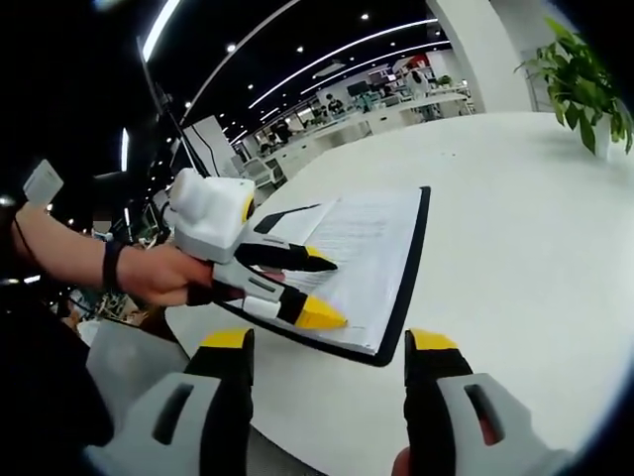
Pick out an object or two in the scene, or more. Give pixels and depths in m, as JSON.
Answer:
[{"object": "folder", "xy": [410, 268], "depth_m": 0.226}]

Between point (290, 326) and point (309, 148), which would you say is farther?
point (309, 148)

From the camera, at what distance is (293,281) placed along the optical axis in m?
0.295

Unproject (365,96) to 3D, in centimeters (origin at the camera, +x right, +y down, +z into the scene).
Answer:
(104.6, -384.6, 446.1)

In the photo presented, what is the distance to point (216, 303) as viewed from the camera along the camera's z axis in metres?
0.363

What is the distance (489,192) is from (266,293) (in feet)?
1.136

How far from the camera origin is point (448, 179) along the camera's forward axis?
335mm

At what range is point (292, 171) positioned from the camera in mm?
2861

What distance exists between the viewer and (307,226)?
1.393ft

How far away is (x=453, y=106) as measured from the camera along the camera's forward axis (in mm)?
3236

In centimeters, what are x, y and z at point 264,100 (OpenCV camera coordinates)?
(-163.4, -380.9, 449.0)

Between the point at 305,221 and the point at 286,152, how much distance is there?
2.722 m

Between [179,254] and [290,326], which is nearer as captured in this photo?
[179,254]

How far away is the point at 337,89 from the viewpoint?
184.86 inches

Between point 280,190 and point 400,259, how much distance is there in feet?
2.328

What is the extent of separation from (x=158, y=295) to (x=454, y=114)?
5.223 metres

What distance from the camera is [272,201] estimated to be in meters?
0.767

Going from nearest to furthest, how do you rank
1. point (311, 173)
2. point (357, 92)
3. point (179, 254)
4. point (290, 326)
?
1. point (179, 254)
2. point (290, 326)
3. point (311, 173)
4. point (357, 92)
